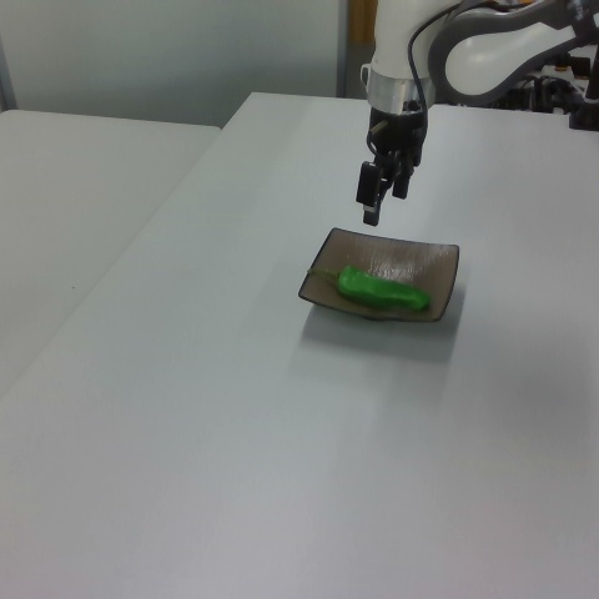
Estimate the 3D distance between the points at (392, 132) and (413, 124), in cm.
2.9
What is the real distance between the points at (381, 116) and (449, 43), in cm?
18.0
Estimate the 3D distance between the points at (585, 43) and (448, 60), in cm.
14.0
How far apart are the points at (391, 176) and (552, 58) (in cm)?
27.7
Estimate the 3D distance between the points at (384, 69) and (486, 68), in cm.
15.9
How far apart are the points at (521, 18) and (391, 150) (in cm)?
25.2
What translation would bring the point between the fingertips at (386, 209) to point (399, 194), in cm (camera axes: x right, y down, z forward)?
2.6, -2.5, 2.3
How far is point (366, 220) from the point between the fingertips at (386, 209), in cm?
5.8
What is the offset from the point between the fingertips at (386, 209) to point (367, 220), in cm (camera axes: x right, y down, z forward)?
-3.6, 2.1, -4.0
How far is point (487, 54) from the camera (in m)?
0.83
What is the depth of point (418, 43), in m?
0.93
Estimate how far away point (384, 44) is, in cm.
95.2
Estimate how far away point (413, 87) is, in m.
0.97
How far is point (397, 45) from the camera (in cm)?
94.1
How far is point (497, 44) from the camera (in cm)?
82.7
